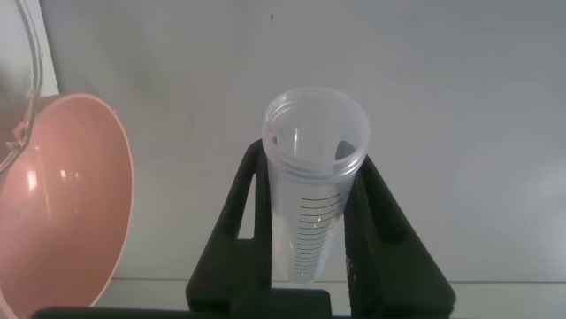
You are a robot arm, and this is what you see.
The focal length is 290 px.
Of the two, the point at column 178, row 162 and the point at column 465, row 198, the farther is the point at column 465, row 198.
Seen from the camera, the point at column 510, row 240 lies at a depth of 38.1 centimeters.
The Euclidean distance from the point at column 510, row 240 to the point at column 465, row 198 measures 10.6 centimeters.
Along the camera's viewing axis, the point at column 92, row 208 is 24.0 centimeters out.
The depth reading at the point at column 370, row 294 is 7.1 centimeters.
